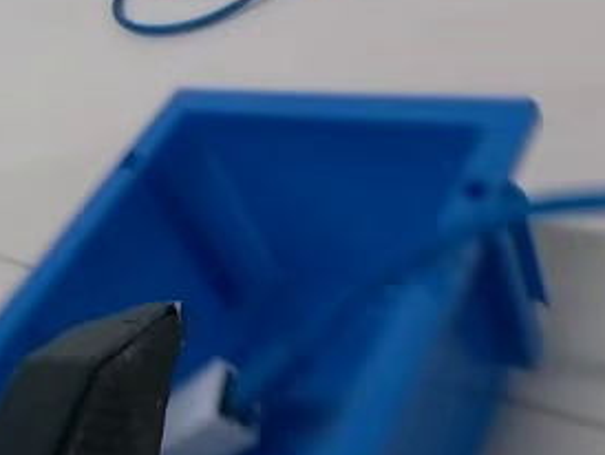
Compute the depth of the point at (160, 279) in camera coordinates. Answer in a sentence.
The camera sees the point at (160, 279) at a depth of 277 millimetres.
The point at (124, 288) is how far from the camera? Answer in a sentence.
From the viewpoint of this photo, the point at (124, 288) is 266 millimetres away.
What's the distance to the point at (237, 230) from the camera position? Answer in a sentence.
The point at (237, 230) has a depth from the camera of 296 millimetres.
